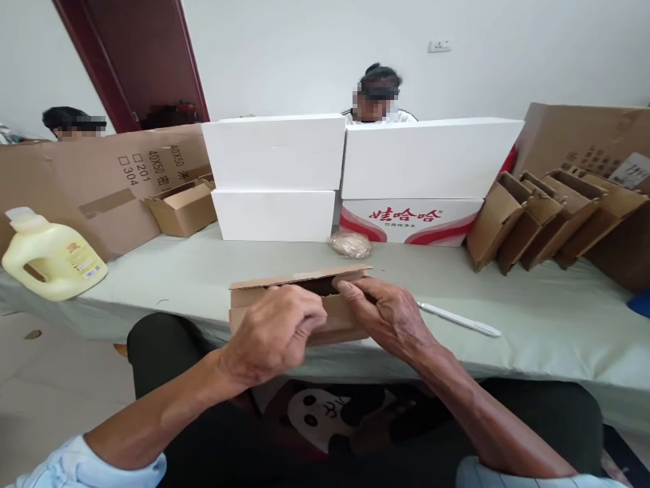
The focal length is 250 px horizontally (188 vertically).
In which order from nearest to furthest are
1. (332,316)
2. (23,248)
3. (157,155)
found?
1. (332,316)
2. (23,248)
3. (157,155)

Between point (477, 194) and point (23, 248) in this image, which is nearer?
point (23, 248)

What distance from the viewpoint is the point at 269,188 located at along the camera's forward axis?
0.661 metres

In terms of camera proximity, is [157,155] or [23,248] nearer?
[23,248]

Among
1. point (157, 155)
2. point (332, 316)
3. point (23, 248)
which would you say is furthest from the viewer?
point (157, 155)

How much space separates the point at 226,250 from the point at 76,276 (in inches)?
14.83

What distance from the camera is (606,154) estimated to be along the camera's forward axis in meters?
0.725

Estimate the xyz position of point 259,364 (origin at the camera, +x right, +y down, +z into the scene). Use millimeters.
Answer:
(-59, 140, 226)

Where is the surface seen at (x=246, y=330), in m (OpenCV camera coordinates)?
(-0.075, 0.107, 0.237)

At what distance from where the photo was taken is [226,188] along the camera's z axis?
653 millimetres

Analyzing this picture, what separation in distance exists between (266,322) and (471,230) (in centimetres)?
68.9

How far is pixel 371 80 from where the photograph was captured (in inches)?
44.09

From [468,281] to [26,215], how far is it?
1.000 meters

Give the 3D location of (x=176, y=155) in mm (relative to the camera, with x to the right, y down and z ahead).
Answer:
(-508, -400, 757)

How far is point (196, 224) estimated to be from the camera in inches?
31.68

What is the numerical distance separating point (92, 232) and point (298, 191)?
57.9cm

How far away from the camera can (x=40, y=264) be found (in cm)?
45.7

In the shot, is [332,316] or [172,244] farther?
[172,244]

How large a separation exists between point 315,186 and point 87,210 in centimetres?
60.3

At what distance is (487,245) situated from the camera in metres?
0.647

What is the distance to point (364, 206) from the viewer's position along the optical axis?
2.375 feet

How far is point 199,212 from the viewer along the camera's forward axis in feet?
2.599

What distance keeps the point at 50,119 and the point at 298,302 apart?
1514 mm
